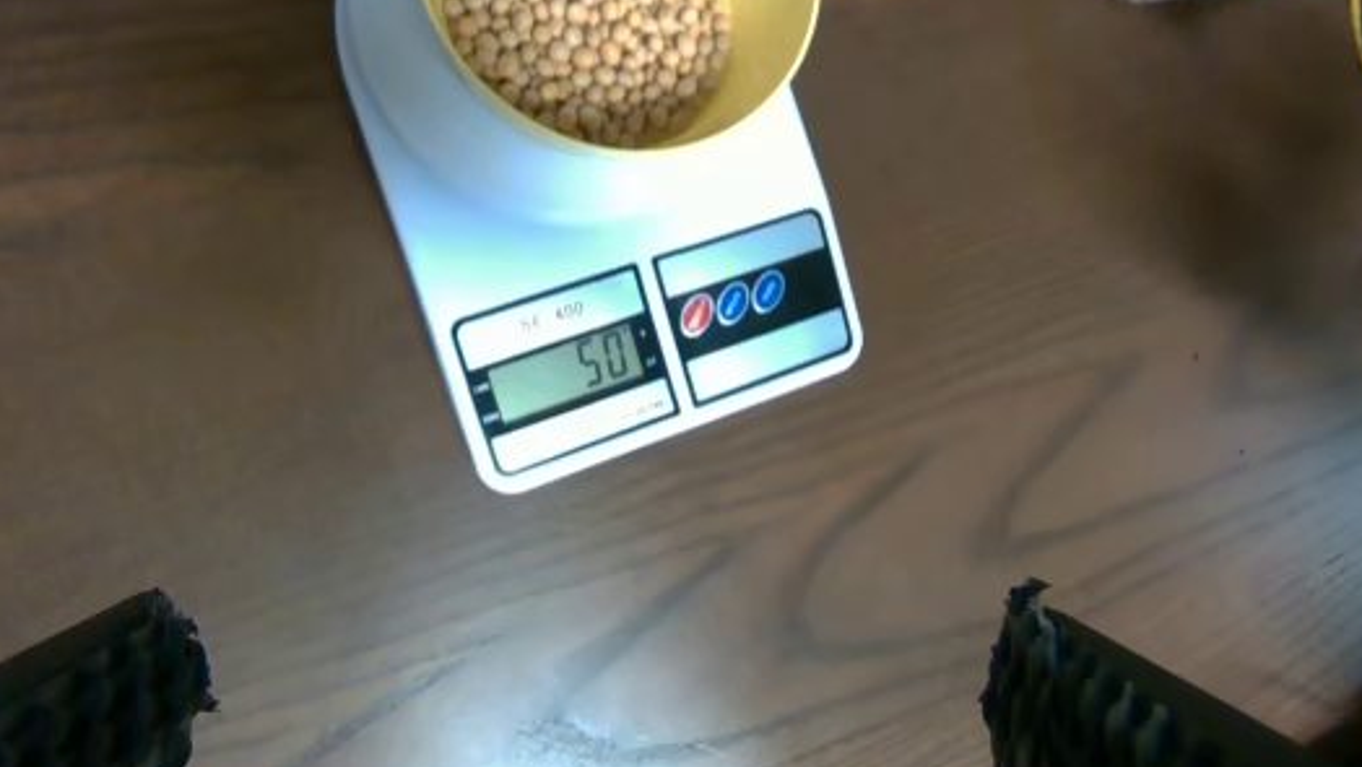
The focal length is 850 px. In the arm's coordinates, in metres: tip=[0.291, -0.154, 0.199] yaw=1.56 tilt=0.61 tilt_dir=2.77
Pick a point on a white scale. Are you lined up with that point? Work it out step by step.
White scale: pixel (632, 282)
Spot straight below the gripper: (458, 513)
Gap right in the picture ≈ 0.055 m
Gap up in the picture ≈ 0.080 m
Picture right, in the arm's axes = (cos(yaw), sin(yaw)) = (cos(1.56), sin(1.56)) = (0.011, 1.000)
Picture up, in the arm's axes = (-sin(yaw), cos(yaw)) = (-1.000, 0.011)
Move = gap right · picture right + gap up · picture up = 0.055 · (0.011, 1.000) + 0.080 · (-1.000, 0.011) = (-0.079, 0.056) m
New position = tip + move = (0.291, -0.154) + (-0.079, 0.056) = (0.212, -0.098) m
Distance to move = √((-0.079)² + 0.056²) = 0.097 m
Lined up (within 0.02 m)? 0.097 ≥ 0.02, so no
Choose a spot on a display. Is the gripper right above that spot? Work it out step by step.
Display: pixel (586, 365)
Spot straight below the gripper: (458, 513)
Gap right in the picture ≈ 0.040 m
Gap up in the picture ≈ 0.050 m
Picture right, in the arm's axes = (cos(yaw), sin(yaw)) = (cos(1.56), sin(1.56)) = (0.011, 1.000)
Picture up, in the arm's axes = (-sin(yaw), cos(yaw)) = (-1.000, 0.011)
Move = gap right · picture right + gap up · picture up = 0.040 · (0.011, 1.000) + 0.050 · (-1.000, 0.011) = (-0.050, 0.041) m
New position = tip + move = (0.291, -0.154) + (-0.050, 0.041) = (0.241, -0.113) m
Distance to move = √((-0.050)² + 0.041²) = 0.065 m
Lined up (within 0.02 m)? 0.065 ≥ 0.02, so no
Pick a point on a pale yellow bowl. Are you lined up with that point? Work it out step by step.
Pale yellow bowl: pixel (783, 3)
Spot straight below the gripper: (458, 513)
Gap right in the picture ≈ 0.088 m
Gap up in the picture ≈ 0.159 m
Picture right, in the arm's axes = (cos(yaw), sin(yaw)) = (cos(1.56), sin(1.56)) = (0.011, 1.000)
Picture up, in the arm's axes = (-sin(yaw), cos(yaw)) = (-1.000, 0.011)
Move = gap right · picture right + gap up · picture up = 0.088 · (0.011, 1.000) + 0.159 · (-1.000, 0.011) = (-0.158, 0.090) m
New position = tip + move = (0.291, -0.154) + (-0.158, 0.090) = (0.133, -0.064) m
Distance to move = √((-0.158)² + 0.090²) = 0.182 m
Lined up (within 0.02 m)? 0.182 ≥ 0.02, so no
